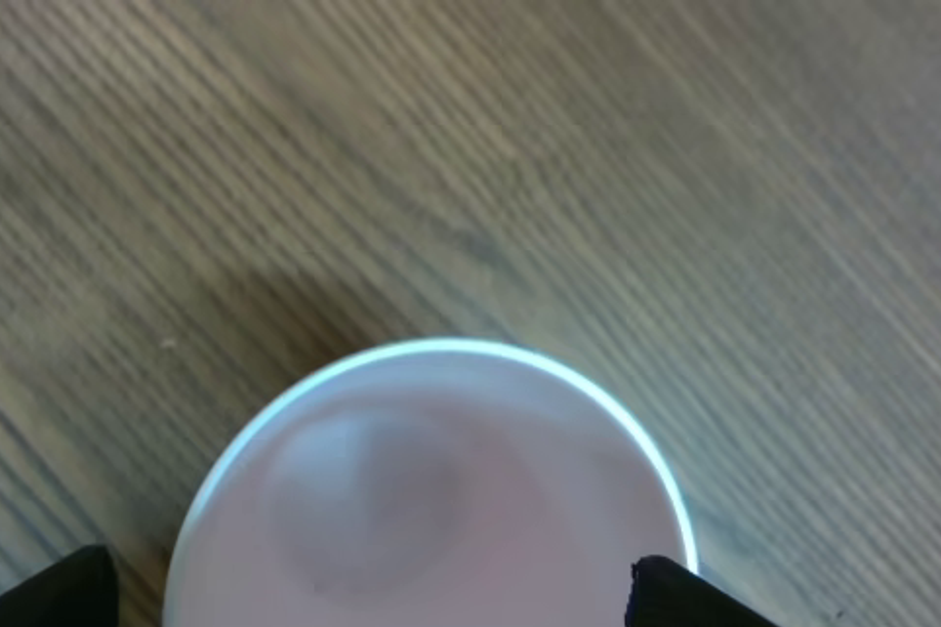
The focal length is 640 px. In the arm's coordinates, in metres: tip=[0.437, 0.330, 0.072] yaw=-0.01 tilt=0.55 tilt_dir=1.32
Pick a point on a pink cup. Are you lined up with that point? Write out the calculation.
Pink cup: pixel (424, 528)
Spot straight below the gripper: (336, 503)
Error right in the picture ≈ 0.023 m
Error up in the picture ≈ -0.007 m
Picture right, in the arm's axes = (cos(yaw), sin(yaw)) = (cos(-0.01), sin(-0.01)) = (1.000, -0.010)
Picture up, in the arm's axes = (-sin(yaw), cos(yaw)) = (0.010, 1.000)
Move = error right * picture right + error up * picture up = 0.023 * (1.000, -0.010) + (-0.007) * (0.010, 1.000) = (0.023, -0.007) m
New position = tip + move = (0.437, 0.330) + (0.023, -0.007) = (0.460, 0.323) m
Distance to move = sqrt(0.023^2 + (-0.007)^2) = 0.024 m
Lined up (within 0.02 m)? 0.024 >= 0.02, so no
